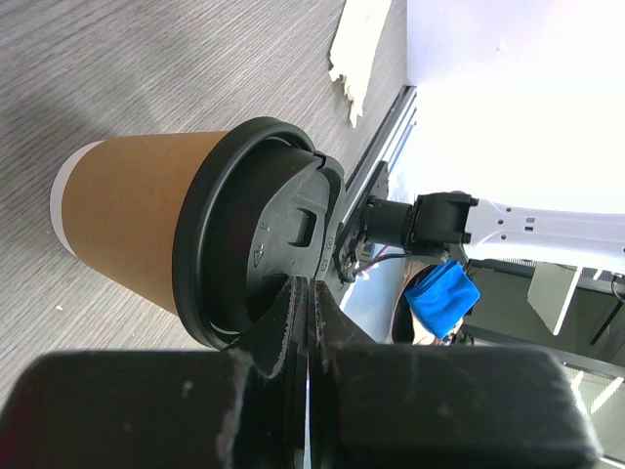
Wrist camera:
The distance from the camera to the black lid @ [256, 234] is 111 millimetres.
The distance from the camera to the spot at [604, 45] is 539 millimetres.
The distance from the camera to the spot at [164, 24] is 194 millimetres.
The distance from the camera to the spot at [577, 224] is 395 millimetres.
